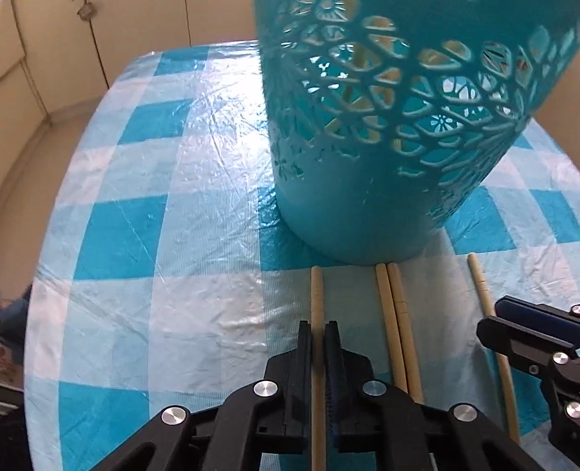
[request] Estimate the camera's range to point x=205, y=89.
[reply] 23.4 cm
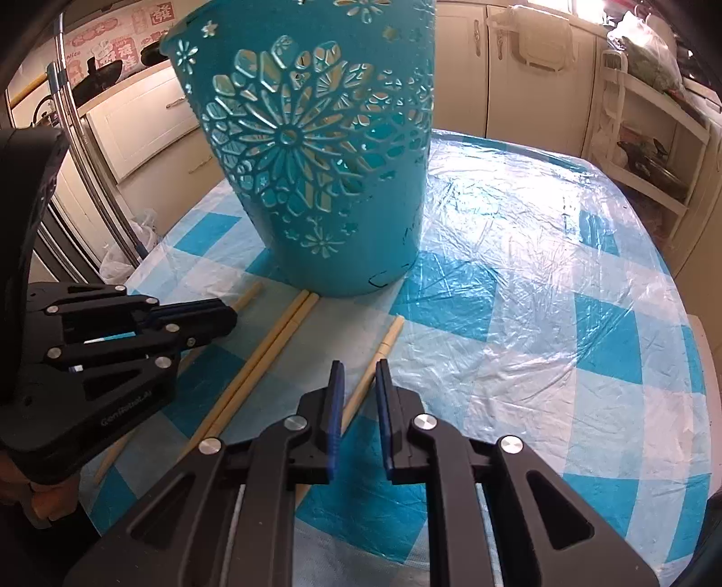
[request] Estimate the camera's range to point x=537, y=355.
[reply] 12.1 cm
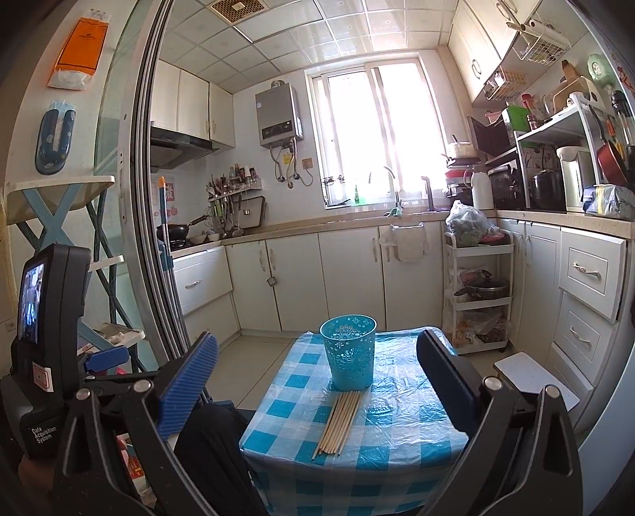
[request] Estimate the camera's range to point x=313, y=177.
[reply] 192.9 cm
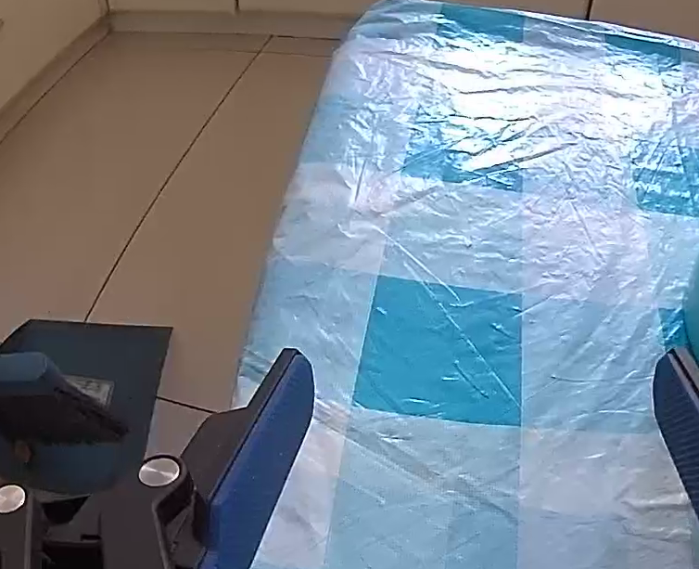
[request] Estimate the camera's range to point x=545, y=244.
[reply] 22.2 cm
